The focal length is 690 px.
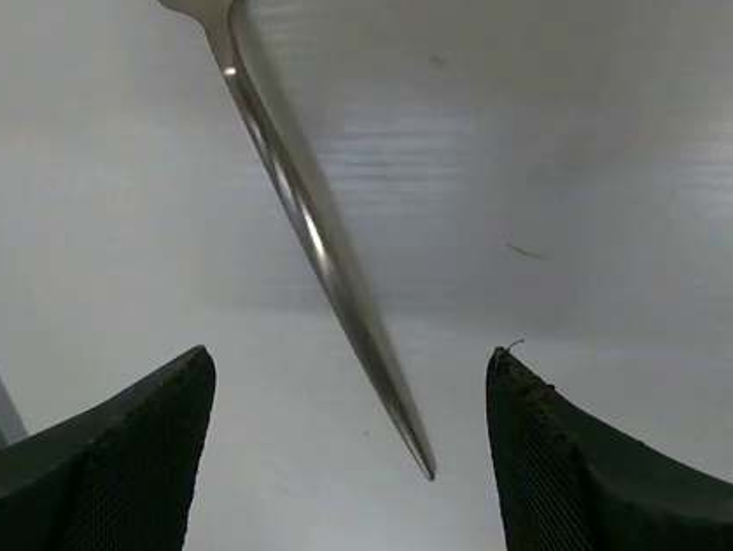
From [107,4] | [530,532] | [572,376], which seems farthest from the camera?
[572,376]

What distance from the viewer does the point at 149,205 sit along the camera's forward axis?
0.627ft

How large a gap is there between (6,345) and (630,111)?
207 mm

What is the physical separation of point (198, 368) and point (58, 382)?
0.126m

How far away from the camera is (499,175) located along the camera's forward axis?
17.3cm

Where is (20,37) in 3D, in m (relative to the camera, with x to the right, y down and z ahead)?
(-0.084, -0.058, 0.167)

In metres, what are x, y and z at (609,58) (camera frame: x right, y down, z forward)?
(0.054, -0.048, 0.152)

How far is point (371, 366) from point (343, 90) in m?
0.087

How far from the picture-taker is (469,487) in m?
0.246

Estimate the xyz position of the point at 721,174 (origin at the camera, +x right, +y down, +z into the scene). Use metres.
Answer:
(0.086, -0.025, 0.165)

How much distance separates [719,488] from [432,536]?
20.6 cm

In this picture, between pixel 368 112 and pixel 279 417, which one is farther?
pixel 279 417

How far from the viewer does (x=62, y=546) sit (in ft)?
0.263

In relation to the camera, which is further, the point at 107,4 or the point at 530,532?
the point at 107,4

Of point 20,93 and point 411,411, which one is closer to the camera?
point 20,93

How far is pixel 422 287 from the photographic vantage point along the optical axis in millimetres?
196

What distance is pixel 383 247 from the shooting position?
7.47 inches

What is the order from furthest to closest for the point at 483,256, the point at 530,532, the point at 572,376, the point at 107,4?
the point at 572,376 → the point at 483,256 → the point at 107,4 → the point at 530,532

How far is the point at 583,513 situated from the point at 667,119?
0.363 feet

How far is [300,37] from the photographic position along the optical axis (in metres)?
0.159

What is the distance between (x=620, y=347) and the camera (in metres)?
0.200

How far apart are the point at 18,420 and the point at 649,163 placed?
23.4 cm

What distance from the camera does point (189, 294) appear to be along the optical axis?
0.208m
